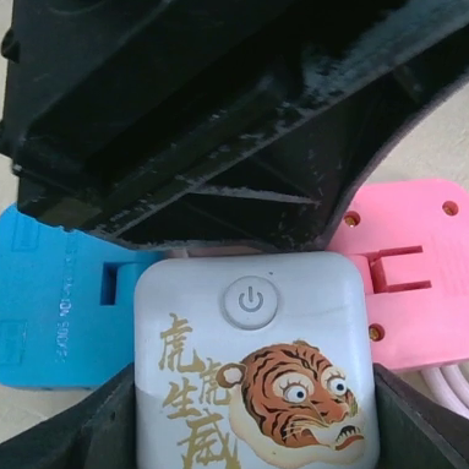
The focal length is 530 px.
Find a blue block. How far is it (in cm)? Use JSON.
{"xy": [55, 306], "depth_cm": 16.6}
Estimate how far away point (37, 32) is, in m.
0.079
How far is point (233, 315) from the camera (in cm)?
12.3
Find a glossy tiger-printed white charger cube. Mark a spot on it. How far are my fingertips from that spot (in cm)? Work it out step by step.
Where the fingertips would meet: pixel (259, 371), depth ≈ 14.8 cm
Glossy tiger-printed white charger cube: pixel (257, 423), depth ≈ 11.8 cm
Ahead = object depth - fingertip depth = 11.8 - 14.8 = -3.0 cm
Right of the fingertips ≈ 0.0 cm
Down from the fingertips ≈ 0.6 cm
Straight-line distance = √(ahead² + right² + down²) = √((-3.0)² + 0.0² + 0.6²) = 3.1 cm
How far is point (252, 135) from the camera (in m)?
0.078
